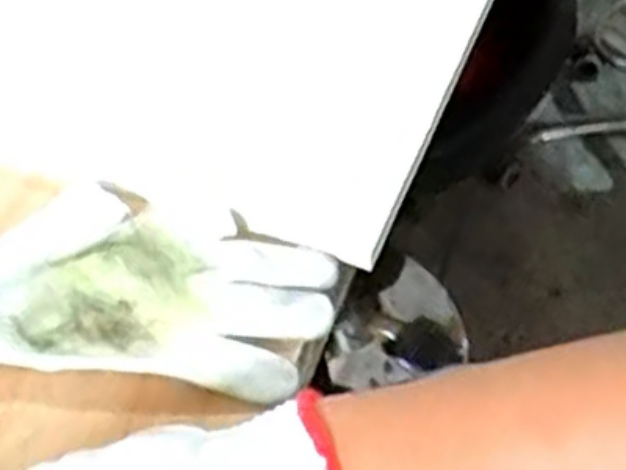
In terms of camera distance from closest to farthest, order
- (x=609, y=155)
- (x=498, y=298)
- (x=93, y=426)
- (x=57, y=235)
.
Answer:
(x=93, y=426), (x=57, y=235), (x=498, y=298), (x=609, y=155)

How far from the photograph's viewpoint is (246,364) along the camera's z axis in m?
0.465

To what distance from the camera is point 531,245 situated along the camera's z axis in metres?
1.596

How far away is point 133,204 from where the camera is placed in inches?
20.99

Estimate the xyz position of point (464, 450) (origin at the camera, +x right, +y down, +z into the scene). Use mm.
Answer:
(53, 75, 352)

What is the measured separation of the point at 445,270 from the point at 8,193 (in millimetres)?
1101

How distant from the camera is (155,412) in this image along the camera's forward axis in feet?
1.500

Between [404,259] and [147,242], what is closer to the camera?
[147,242]

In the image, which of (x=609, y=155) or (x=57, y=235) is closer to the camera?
(x=57, y=235)

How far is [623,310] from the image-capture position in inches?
60.50

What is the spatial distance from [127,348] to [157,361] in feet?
0.049

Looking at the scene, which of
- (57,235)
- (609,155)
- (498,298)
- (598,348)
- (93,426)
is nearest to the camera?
(598,348)

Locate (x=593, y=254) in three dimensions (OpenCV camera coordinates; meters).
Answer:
(0.437, 0.030, 1.578)

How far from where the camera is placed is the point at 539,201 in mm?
1623

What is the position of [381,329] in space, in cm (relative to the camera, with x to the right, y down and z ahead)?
(9.9, 13.7, 147.6)

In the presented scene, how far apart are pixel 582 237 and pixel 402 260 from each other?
28.8cm

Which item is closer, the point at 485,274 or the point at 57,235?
the point at 57,235

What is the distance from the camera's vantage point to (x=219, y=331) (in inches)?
18.56

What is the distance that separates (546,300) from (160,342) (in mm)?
1166

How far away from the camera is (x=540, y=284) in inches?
61.47

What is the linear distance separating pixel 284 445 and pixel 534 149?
1.409 metres

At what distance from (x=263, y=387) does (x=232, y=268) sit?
0.064 m

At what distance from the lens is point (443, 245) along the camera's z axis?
5.214 ft
